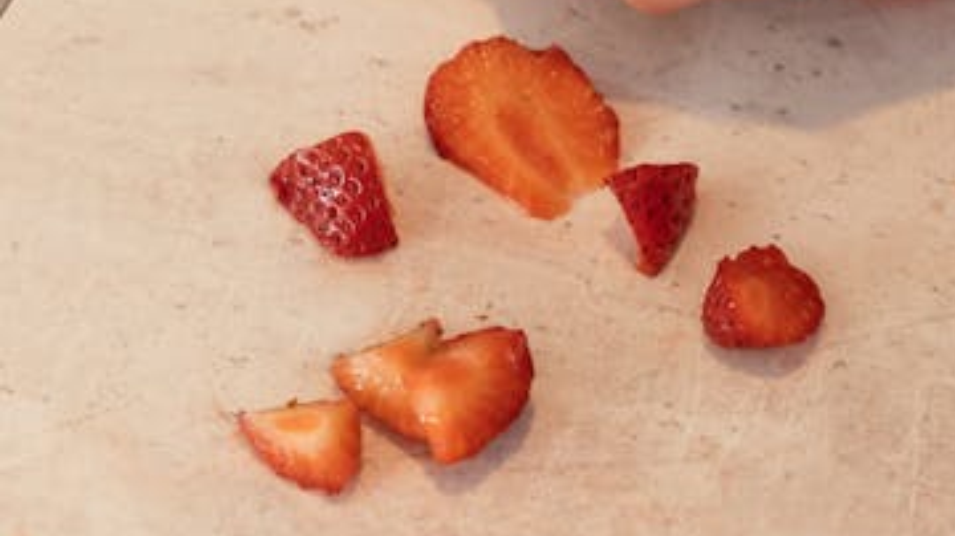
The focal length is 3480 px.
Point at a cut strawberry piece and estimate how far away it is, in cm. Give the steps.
Pixel: (523, 123)
Opposite edges: (436, 70), (608, 173)
Span in pixels = sqrt((608 - 436)^2 + (173 - 70)^2) = 200 px
Real span: about 3.6 cm
Depth = focal length * real span / span in pixels = 3480 * 3.6 / 200 = 62.6 cm
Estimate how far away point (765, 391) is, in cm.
60.4
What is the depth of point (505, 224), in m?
0.619
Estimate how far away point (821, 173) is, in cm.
63.2
